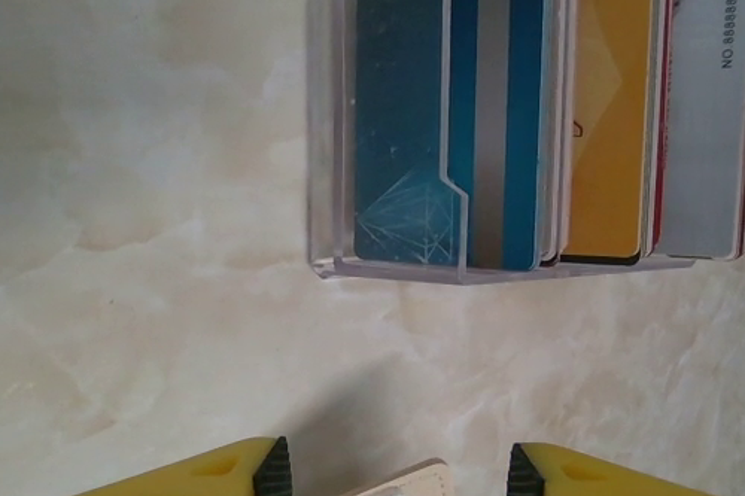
Question: Seen from the wrist camera, if the gripper carried a box over to the orange-yellow card at (613, 102), which way would the gripper move, right or left?
Answer: right

Question: On a slide of this picture viewed from its printed side, which way from the grey card at (707, 116) is the blue card at (517, 102), left or right?
Answer: left

Question: In a mirror-image copy of the picture, is the blue card at (517, 102) farther right than the grey card at (707, 116)?
Answer: yes

Question: Which half of a mirrored copy of this photo contains the orange-yellow card at (613, 102), left or right?
Answer: left

